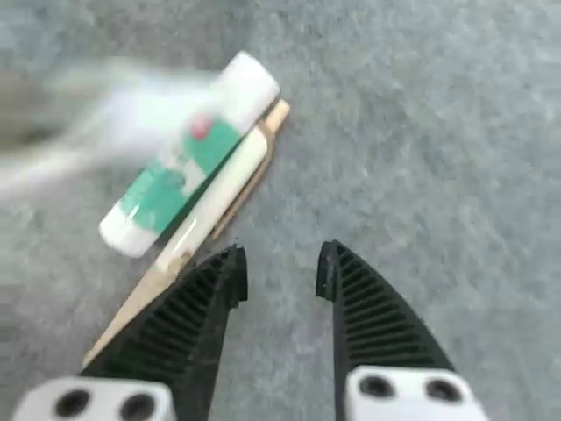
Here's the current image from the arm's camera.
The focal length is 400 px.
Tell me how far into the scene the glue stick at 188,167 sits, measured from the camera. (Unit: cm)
14.6 centimetres.
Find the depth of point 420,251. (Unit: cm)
16.2 centimetres.
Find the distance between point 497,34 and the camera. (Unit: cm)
14.9 centimetres.
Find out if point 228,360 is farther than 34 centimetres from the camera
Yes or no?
No.
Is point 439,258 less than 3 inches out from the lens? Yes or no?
No.
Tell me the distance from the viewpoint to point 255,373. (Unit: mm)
170 millimetres.
